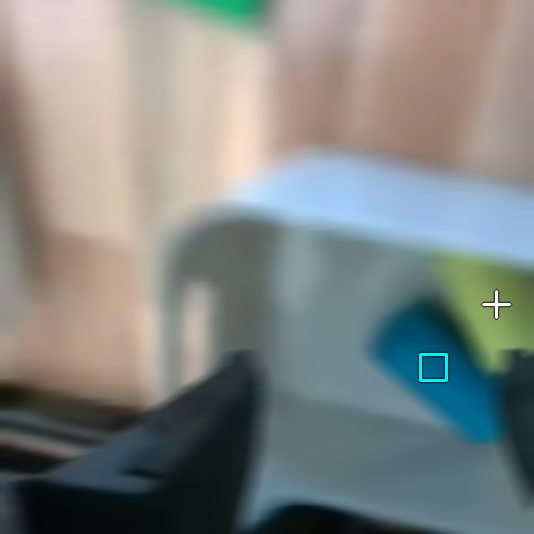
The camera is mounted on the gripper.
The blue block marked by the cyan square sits 107 mm from the gripper's fingertips.
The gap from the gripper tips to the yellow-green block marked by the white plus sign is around 99 mm.
